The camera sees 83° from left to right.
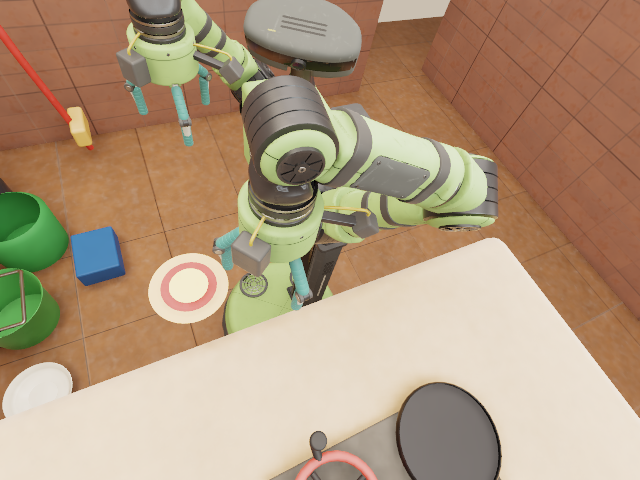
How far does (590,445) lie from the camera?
73.7 centimetres

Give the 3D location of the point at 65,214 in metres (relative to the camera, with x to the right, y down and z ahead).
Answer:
(-1.460, -0.146, 2.081)

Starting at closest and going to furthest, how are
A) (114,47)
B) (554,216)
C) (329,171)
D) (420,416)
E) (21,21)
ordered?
(329,171) → (420,416) → (21,21) → (114,47) → (554,216)

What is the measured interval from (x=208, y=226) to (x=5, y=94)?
4.238 feet

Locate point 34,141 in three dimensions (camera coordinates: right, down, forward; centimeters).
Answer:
(-179.1, -61.8, 227.7)

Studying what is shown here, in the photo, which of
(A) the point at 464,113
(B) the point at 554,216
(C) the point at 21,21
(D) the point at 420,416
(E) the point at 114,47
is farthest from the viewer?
(A) the point at 464,113

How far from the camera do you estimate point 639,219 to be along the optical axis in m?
2.129

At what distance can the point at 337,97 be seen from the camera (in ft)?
9.844

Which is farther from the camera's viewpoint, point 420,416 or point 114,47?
point 114,47

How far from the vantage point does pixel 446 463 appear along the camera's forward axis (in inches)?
26.11

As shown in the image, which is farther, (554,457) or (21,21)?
(21,21)

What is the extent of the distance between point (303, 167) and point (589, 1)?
2.690m

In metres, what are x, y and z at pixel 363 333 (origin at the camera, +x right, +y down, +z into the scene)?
(0.094, 0.203, 0.788)

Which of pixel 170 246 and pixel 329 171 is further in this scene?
pixel 170 246

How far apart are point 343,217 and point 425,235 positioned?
83.44 inches

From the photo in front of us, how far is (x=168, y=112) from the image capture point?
2.500m

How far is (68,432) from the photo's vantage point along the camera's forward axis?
618mm

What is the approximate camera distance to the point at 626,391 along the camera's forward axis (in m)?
2.032

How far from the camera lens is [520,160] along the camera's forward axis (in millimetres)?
2726

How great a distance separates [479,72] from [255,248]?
3.114 meters

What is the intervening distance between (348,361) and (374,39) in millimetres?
3601

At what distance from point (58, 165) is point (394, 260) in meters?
2.163

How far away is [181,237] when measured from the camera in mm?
2116
